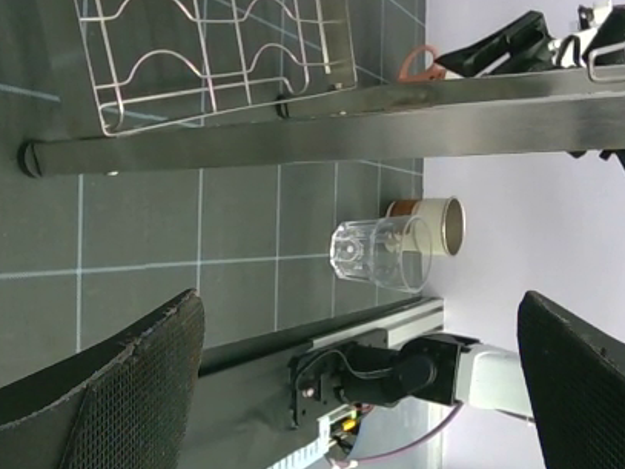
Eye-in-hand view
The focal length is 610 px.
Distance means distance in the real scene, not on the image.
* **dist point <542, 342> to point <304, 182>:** 50.7 centimetres.
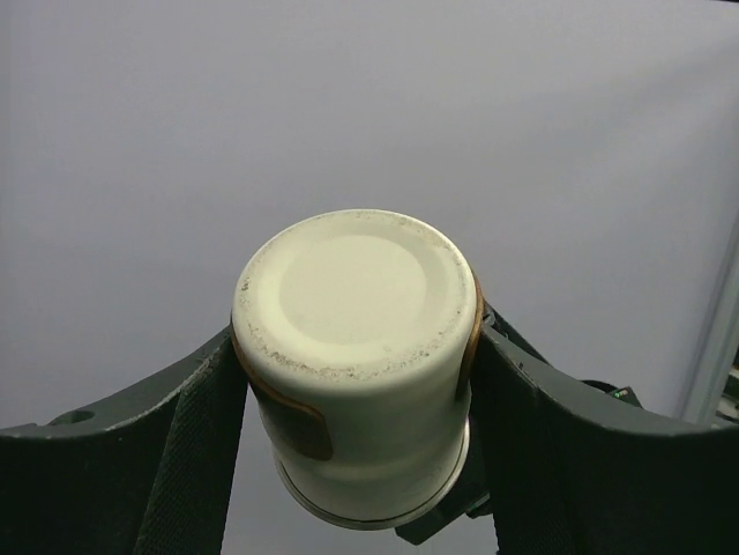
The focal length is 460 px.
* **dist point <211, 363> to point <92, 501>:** 5.0 centimetres.
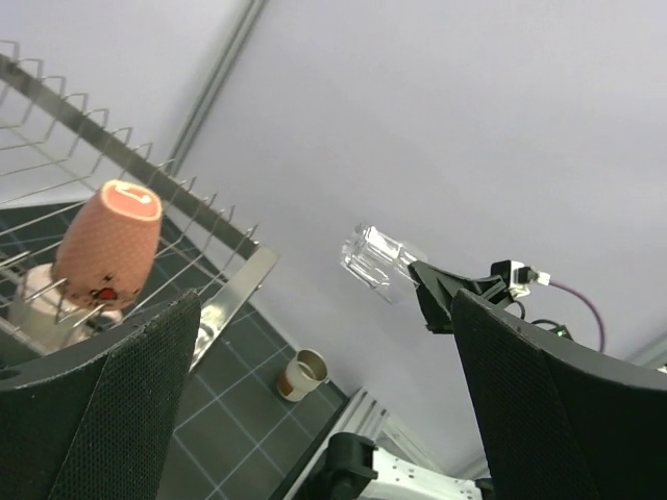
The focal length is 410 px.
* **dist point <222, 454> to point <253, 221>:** 52.6 centimetres.
